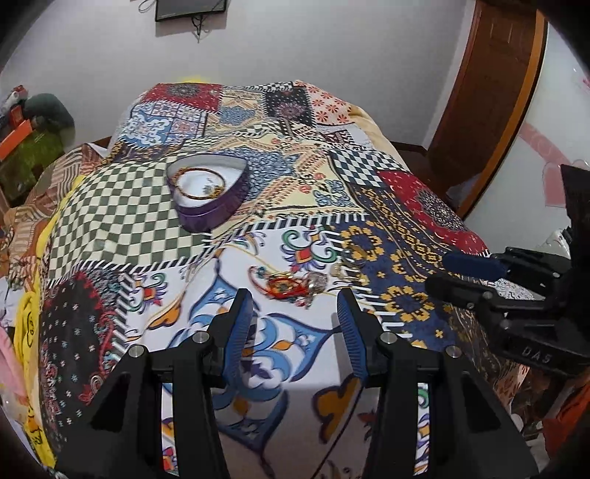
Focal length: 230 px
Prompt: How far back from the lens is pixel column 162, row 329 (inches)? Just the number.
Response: 5

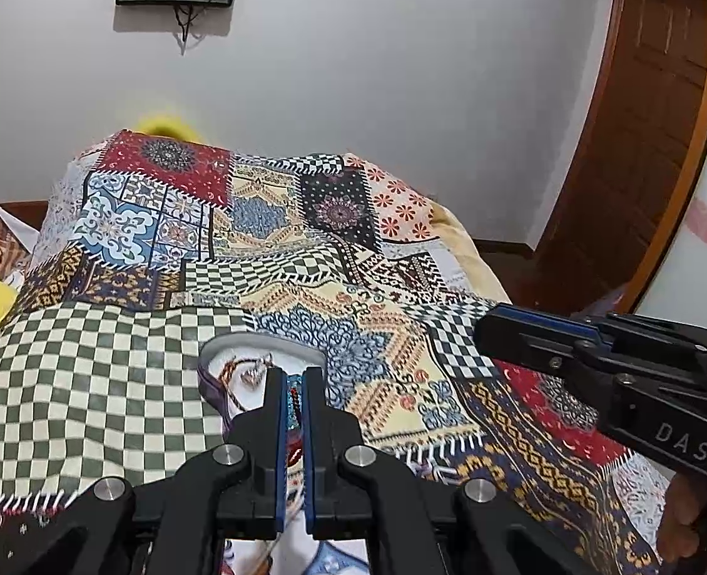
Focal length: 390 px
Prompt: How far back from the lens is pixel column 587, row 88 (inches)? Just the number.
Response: 66

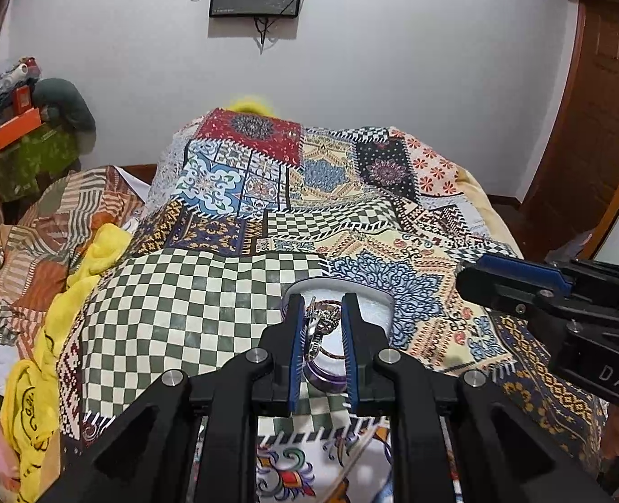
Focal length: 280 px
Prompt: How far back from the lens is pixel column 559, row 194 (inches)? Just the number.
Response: 50

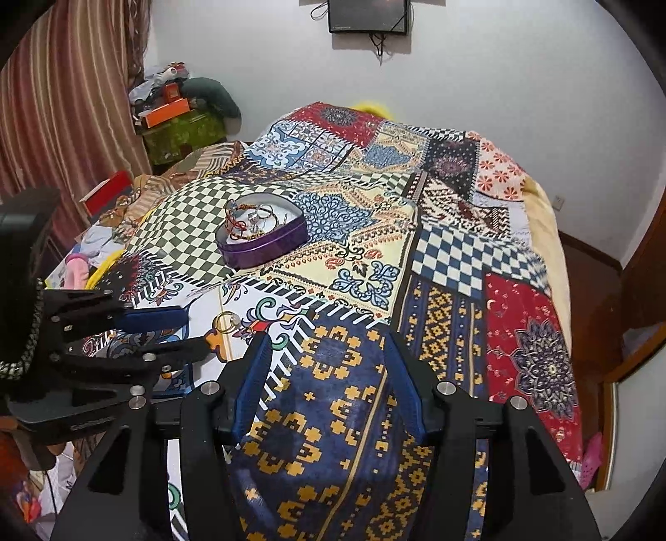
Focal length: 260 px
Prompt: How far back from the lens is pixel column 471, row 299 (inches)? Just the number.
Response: 9

